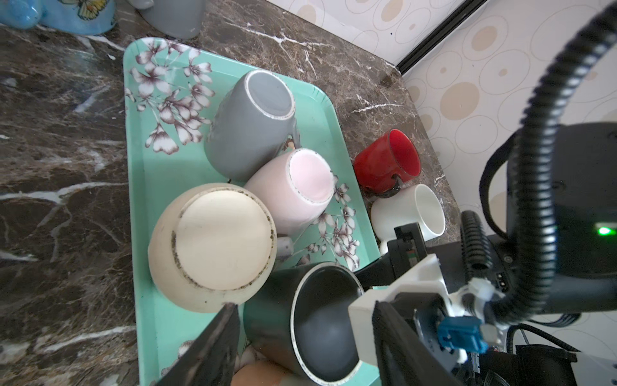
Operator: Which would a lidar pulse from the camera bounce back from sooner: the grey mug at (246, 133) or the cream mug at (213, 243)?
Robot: the cream mug
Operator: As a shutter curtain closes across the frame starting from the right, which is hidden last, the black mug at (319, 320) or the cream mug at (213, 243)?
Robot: the cream mug
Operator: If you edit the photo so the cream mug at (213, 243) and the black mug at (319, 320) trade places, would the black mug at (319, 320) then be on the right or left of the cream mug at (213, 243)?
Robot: left
